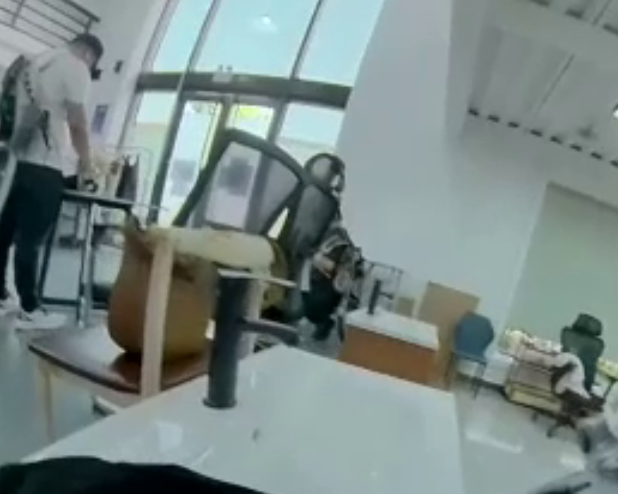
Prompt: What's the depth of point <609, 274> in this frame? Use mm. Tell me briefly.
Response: About 3274 millimetres.

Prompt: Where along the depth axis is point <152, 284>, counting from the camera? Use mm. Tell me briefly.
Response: I'd estimate 589 millimetres.

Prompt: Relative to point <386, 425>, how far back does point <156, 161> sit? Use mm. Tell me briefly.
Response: About 4788 millimetres.

